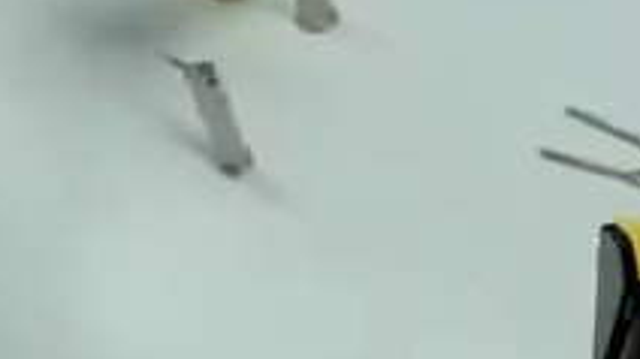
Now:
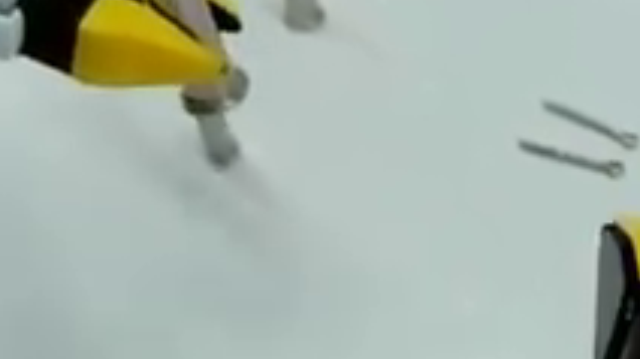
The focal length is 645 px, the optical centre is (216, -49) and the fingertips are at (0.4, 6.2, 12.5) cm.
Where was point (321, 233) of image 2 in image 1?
[337, 241]
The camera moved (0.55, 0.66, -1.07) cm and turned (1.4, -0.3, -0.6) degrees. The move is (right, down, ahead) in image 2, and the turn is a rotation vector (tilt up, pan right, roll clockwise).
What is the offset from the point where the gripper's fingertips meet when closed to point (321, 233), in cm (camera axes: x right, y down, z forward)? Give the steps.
Match in image 1: (337, 241)
Lens distortion: large, but it mostly cancels out here
With the camera's turn undone = (337, 241) rotated by (-1.4, 0.3, 0.6) degrees = (339, 262)
Disparity in y = 262 - 233 = 29 px
Pixels from centre = 262 - (-49) = 311 px
Depth = (focal length * move down - pixels from centre * move ahead) / disparity = (645 * 0.66 - 311 * (-1.07)) / 29 = (425.7 - (-332.77)) / 29 = 758.47 / 29 = 26.2 cm
Right of the camera: about 4.6 cm
Down from the camera: about 12.4 cm
From the fingertips = (right, down, depth) - fingertips = (4.6, 12.4, 26.2) - (0.4, 6.2, 12.5) = (4.2, 6.2, 13.7) cm
Between the fingers? no
